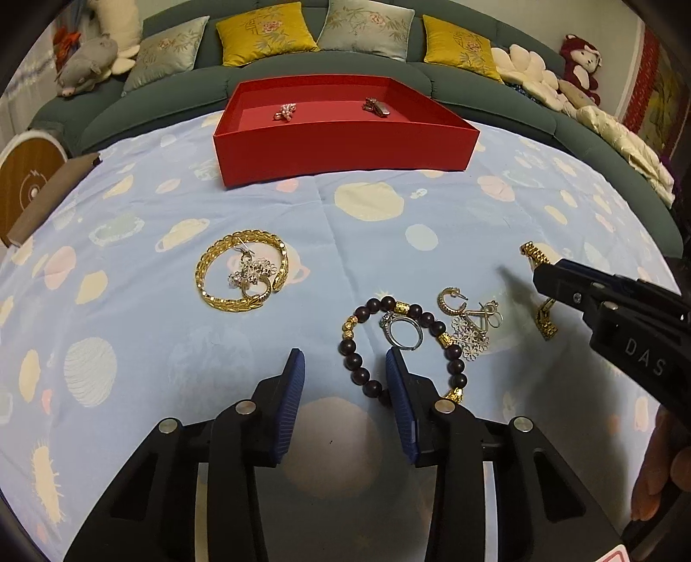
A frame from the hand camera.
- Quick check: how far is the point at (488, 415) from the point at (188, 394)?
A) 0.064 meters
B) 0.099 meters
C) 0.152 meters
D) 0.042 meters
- C)
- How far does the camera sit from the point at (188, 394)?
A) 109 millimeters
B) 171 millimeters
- A)
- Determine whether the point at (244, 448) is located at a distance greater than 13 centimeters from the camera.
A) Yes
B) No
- B)
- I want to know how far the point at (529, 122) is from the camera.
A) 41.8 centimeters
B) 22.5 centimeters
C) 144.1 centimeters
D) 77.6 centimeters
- D)
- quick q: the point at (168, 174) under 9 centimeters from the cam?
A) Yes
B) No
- B)
